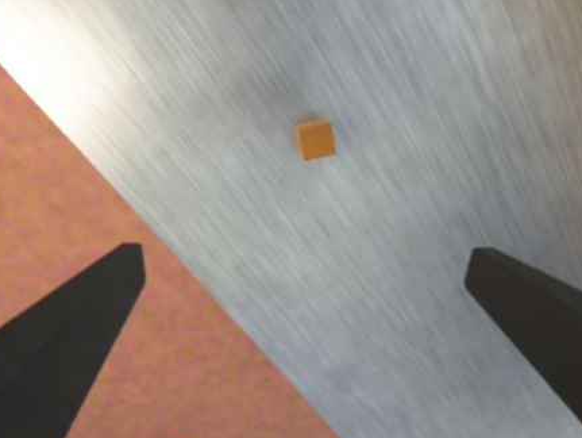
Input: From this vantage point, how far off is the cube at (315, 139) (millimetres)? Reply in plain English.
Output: As far as I can tell, the cube at (315, 139) is 267mm from the camera.
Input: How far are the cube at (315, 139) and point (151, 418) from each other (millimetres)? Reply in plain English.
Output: Point (151, 418) lies at a distance from the cube at (315, 139) of about 1809mm.
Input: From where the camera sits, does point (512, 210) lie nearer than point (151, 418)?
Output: Yes
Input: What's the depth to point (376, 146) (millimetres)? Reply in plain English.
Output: Measured from the camera, point (376, 146) is 305mm away.
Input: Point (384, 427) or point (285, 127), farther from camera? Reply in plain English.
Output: Comparing point (384, 427) with point (285, 127), the object at greater depth is point (384, 427).
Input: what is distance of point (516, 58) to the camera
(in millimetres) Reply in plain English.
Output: Relative to the camera, point (516, 58) sits at a depth of 284mm.
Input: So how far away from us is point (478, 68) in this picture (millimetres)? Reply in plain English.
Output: From where the picture was taken, point (478, 68) is about 284mm away.
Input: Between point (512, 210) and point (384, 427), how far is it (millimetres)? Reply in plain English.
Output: Taking depth into account, point (384, 427) and point (512, 210) are 345mm apart.
